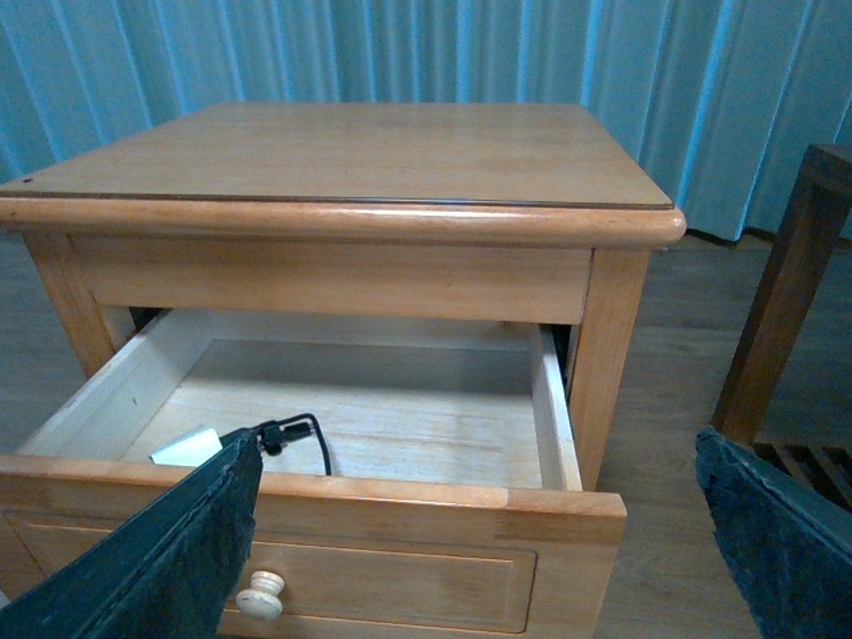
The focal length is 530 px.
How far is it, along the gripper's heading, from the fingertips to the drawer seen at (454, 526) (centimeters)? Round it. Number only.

10

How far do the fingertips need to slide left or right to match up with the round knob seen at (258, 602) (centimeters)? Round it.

10 to the left

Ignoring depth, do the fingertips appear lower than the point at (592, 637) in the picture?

no

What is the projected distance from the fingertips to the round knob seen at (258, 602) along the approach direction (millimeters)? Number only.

92

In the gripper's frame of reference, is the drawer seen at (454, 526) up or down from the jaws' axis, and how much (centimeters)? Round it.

14 down

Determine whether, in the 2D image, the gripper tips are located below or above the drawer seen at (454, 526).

above

